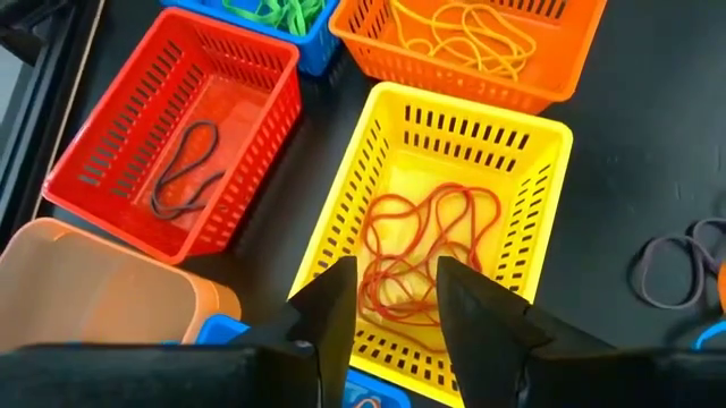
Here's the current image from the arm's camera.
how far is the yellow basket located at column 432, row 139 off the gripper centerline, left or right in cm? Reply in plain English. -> Close to 3.3 centimetres right.
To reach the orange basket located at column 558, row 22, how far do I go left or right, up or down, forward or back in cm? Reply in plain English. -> That's 13.0 centimetres right, 9.3 centimetres up and 20.1 centimetres forward.
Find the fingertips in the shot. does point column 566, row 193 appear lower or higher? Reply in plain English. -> Point column 566, row 193 is higher in the shot.
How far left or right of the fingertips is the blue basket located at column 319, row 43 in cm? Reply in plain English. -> Just about 4.3 centimetres left.
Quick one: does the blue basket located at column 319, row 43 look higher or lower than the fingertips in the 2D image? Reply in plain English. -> In the 2D image, the blue basket located at column 319, row 43 appears higher than the fingertips.
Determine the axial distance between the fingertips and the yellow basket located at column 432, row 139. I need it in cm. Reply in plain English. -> Approx. 14.5 centimetres.
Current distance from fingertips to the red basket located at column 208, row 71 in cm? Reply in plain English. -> The red basket located at column 208, row 71 is 26.8 centimetres away.
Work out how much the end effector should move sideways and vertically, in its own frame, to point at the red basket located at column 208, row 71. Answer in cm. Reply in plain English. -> The sideways and vertical offset from the gripper's axis to the red basket located at column 208, row 71 is 14.0 centimetres left and 5.8 centimetres up.
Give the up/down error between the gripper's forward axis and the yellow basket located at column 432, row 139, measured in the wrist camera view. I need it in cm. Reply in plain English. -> Should be 1.5 centimetres up.
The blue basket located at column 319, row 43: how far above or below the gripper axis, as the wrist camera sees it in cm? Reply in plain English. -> Estimate: 7.6 centimetres up.
